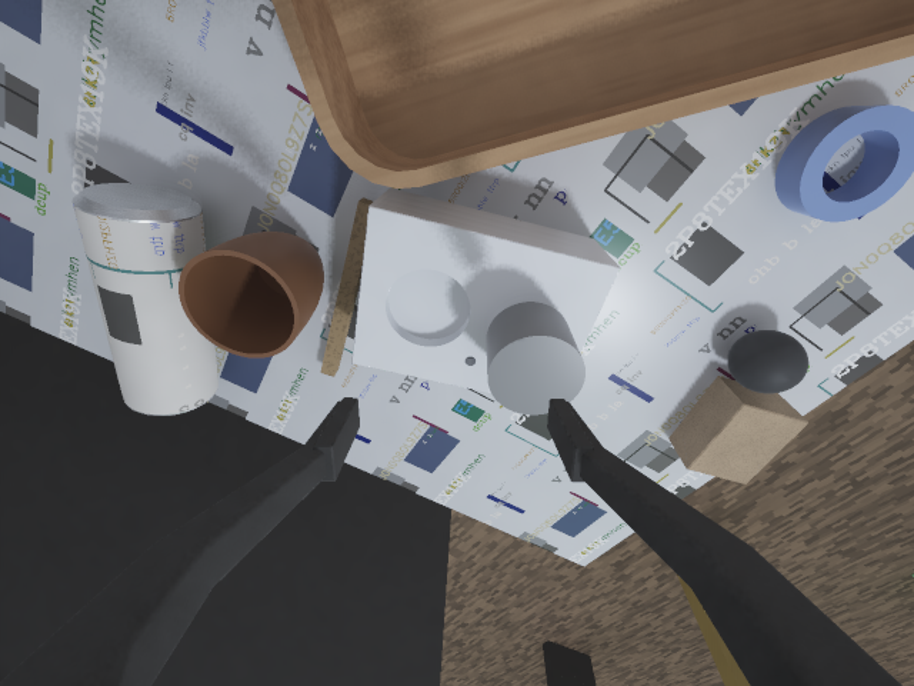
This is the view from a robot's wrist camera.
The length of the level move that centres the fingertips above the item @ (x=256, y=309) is 0.110 meters.
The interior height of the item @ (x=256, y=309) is 0.057 meters.
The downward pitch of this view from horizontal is 59 deg.
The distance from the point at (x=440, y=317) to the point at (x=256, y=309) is 0.114 meters.
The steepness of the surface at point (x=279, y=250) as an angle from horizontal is 87 deg.
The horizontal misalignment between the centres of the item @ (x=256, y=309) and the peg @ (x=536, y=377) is 0.146 meters.
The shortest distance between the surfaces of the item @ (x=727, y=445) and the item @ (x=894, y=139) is 0.111 meters.
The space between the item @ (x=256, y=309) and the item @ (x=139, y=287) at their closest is 0.014 meters.
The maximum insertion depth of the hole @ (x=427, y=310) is 0.008 meters.
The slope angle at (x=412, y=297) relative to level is 0 deg.
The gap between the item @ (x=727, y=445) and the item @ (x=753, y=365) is 0.007 meters.
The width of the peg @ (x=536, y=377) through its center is 0.044 meters.
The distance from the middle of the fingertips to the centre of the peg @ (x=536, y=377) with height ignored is 0.037 meters.
